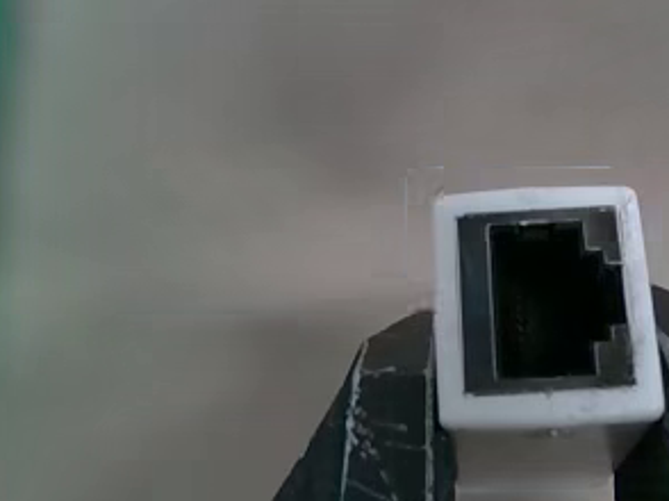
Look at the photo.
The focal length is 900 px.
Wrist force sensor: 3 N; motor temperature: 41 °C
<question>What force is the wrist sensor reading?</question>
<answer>3 N</answer>
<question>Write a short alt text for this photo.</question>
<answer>A white connector with a dark network-style socket is held between black gripper fingers.</answer>
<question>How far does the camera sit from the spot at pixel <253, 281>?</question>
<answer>The distance from the camera to the spot at pixel <253, 281> is 0.12 m.</answer>
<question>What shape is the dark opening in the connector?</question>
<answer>Roughly rectangular, with stepped notches on one side</answer>
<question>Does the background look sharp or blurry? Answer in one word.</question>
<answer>Blurry</answer>
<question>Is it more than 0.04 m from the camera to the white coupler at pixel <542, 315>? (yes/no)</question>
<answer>Yes.</answer>
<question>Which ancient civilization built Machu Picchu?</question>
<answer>Machu Picchu was built by the Inca.</answer>
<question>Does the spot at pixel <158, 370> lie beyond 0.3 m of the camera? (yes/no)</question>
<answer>No.</answer>
